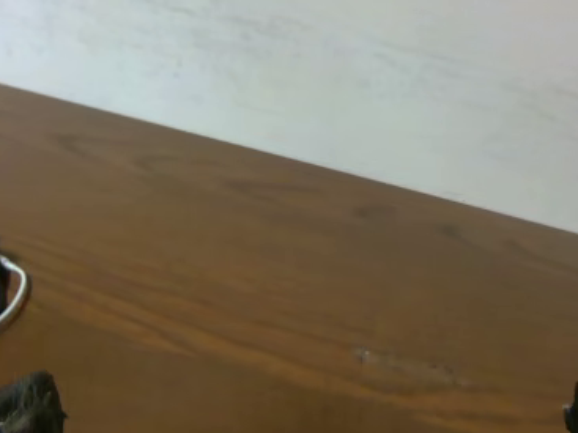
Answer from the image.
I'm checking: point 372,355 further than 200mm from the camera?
Yes.
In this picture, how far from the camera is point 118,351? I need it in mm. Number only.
320
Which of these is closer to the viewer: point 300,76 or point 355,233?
point 355,233
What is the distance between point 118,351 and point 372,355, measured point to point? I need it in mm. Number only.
171
